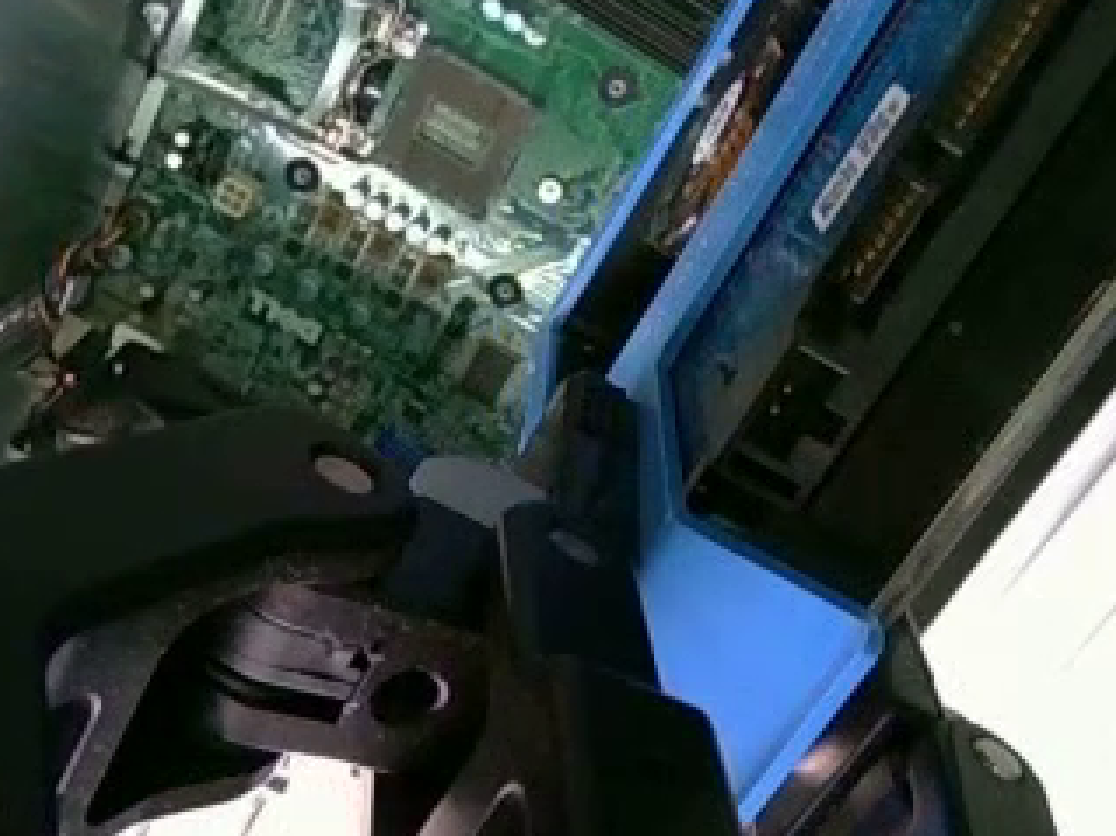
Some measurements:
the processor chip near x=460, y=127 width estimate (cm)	4.0
